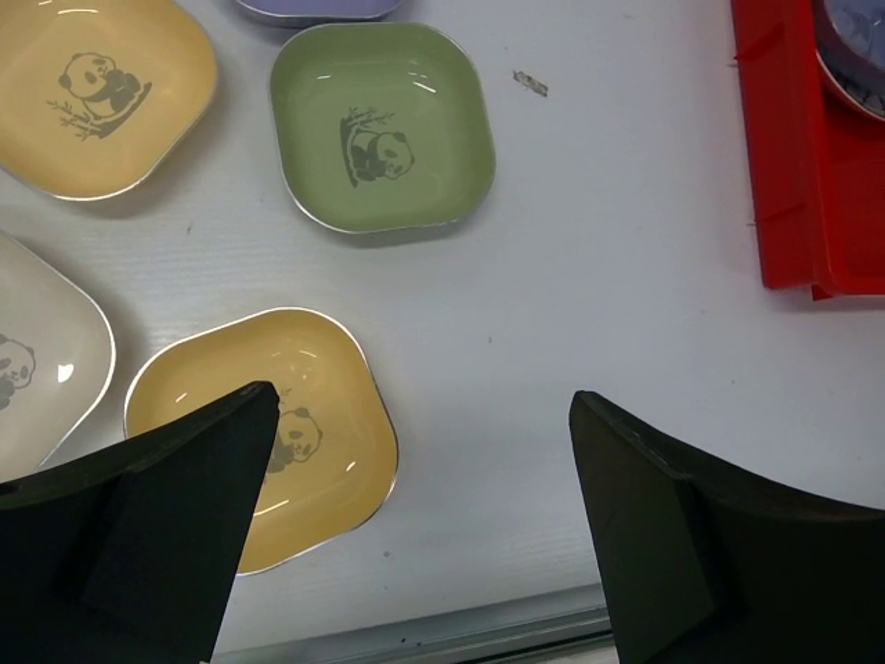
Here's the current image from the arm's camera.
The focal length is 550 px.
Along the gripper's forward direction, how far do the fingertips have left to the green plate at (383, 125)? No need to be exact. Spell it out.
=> Twenty-eight centimetres
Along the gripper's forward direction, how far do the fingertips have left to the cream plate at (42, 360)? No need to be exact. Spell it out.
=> Eleven centimetres
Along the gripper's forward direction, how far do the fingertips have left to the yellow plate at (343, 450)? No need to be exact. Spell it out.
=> Nine centimetres
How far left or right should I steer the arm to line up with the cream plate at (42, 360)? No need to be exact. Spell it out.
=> Twenty-four centimetres to the left
